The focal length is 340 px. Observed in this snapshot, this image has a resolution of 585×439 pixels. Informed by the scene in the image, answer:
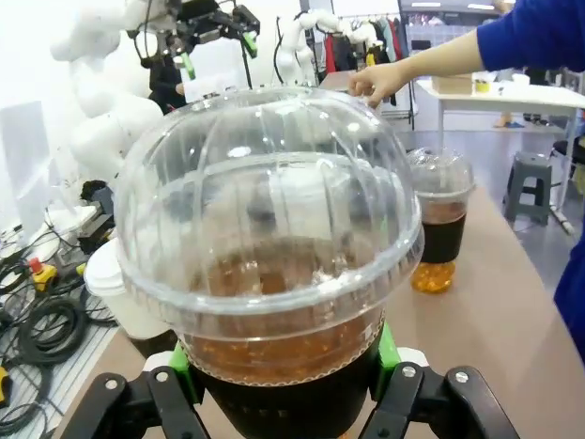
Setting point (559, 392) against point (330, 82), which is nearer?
point (559, 392)

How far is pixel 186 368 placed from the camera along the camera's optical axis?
10.4 centimetres

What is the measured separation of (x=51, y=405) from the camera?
449 mm

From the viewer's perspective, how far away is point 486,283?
0.396 metres

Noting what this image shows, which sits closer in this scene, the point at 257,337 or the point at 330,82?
the point at 257,337

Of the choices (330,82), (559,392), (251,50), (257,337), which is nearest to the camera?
(257,337)

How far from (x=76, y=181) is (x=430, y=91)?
2.812m

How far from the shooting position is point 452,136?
3.646m

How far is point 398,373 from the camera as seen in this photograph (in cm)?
9.4

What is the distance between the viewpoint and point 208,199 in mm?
81

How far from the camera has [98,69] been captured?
752 millimetres

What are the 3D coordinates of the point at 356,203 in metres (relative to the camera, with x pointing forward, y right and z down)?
(0.083, 0.016, -0.004)

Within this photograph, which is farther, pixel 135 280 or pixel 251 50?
pixel 251 50

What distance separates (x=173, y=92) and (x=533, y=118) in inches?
191.11

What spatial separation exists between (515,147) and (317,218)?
3.990m

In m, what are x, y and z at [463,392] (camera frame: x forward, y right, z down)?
(0.081, 0.050, 0.050)

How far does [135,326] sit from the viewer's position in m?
0.275

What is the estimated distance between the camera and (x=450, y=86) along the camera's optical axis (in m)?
1.525

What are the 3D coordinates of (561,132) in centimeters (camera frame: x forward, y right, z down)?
(343.2, 359.8, -119.1)

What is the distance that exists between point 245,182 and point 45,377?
73.1 centimetres

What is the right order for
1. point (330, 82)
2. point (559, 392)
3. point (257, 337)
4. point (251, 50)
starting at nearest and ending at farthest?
point (257, 337) < point (559, 392) < point (251, 50) < point (330, 82)

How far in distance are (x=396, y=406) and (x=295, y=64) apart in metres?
2.446

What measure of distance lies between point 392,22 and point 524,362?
4204 mm
